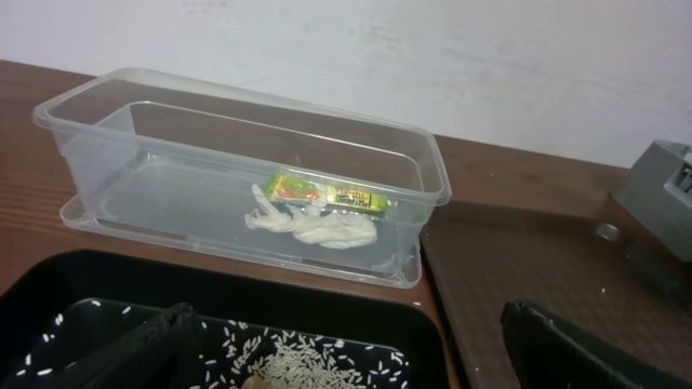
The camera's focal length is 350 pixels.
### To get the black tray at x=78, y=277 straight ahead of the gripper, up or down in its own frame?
down

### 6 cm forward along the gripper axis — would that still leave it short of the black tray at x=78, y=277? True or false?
true

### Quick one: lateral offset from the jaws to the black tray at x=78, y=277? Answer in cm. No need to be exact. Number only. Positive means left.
18

